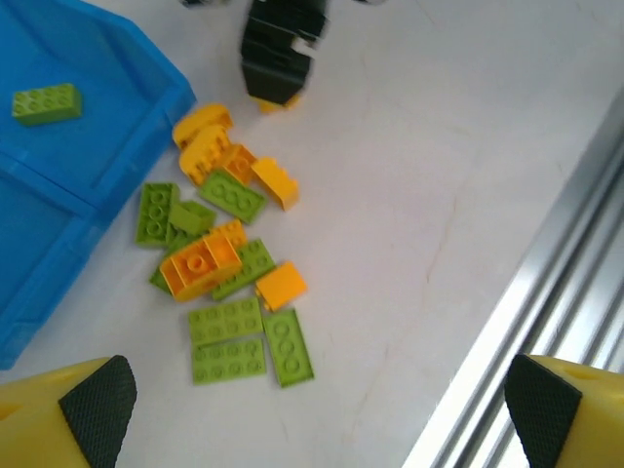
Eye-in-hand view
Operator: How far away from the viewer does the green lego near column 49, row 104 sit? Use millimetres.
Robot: Around 410 mm.
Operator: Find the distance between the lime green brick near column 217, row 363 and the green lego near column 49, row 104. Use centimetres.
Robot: Around 33.2 cm.
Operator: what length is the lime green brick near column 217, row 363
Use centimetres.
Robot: Around 6.4 cm.
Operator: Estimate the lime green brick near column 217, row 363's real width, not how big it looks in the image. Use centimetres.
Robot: Around 3.0 cm.
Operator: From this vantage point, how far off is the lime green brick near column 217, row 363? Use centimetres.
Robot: Around 33.7 cm.
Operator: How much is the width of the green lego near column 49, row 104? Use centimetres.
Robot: Around 3.6 cm.
